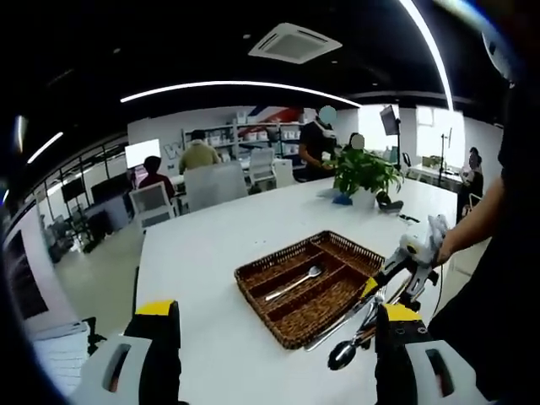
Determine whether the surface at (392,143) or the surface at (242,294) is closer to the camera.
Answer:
the surface at (242,294)
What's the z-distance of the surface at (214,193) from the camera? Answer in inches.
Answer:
48.8 in
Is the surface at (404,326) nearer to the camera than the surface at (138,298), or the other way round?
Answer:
the surface at (404,326)
